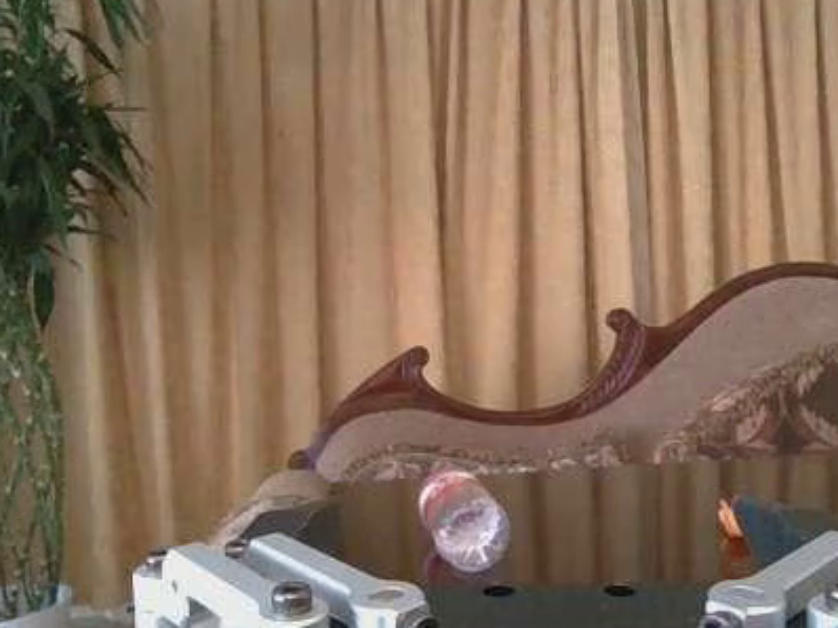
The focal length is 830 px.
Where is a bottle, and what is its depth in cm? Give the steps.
Pixel: (464, 519)
Endpoints: (434, 545), (489, 496)
Apparent size = √((489 − 434)² + (545 − 496)²) = 74 px
Physical size ≈ 6.2 cm
Depth = focal length × physical size / apparent size = 830 × 6.2 / 74 = 69.5 cm
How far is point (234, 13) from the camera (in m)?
2.664
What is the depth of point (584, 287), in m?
2.777
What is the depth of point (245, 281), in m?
2.695
